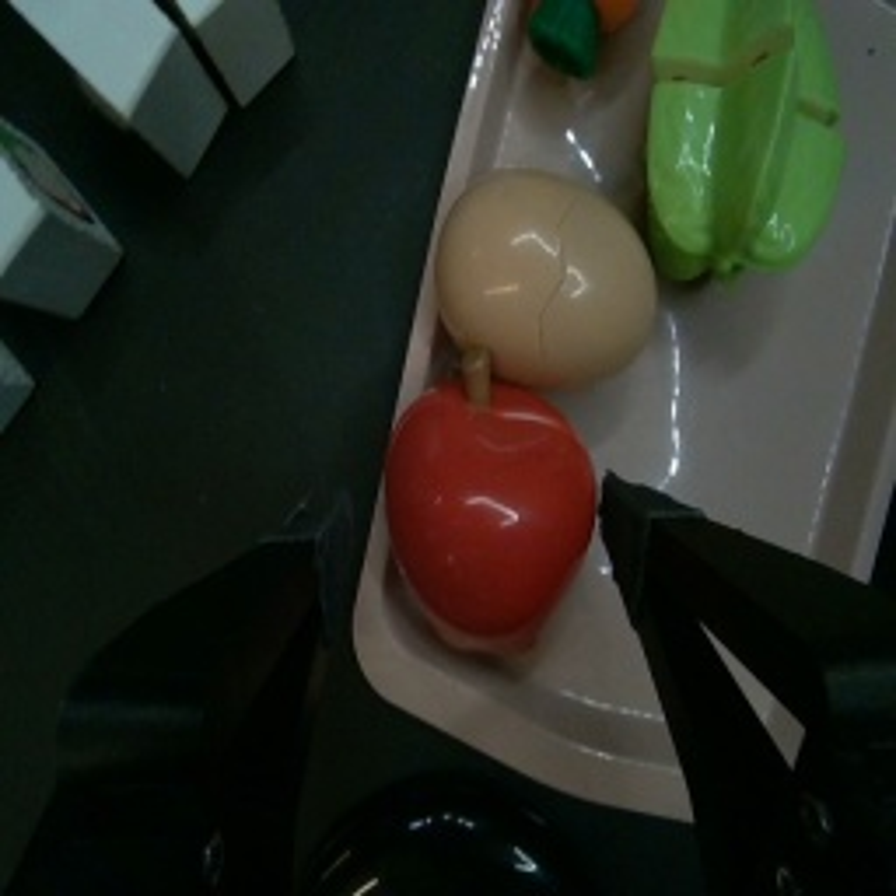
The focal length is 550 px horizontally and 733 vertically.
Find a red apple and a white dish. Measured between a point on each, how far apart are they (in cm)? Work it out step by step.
Red apple: at (491, 512), depth ≈ 13.1 cm
White dish: at (764, 407), depth ≈ 18.1 cm
Gap across the image ≈ 9.7 cm
Depth gap = 18.1 - 13.1 = 5.0 cm
Straight-line distance = √(gap across the image² + depth gap²) = √(9.7² + 5.0²) = 10.9 cm
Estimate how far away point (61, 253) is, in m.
0.155
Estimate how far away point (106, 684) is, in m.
0.072
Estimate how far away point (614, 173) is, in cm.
17.6
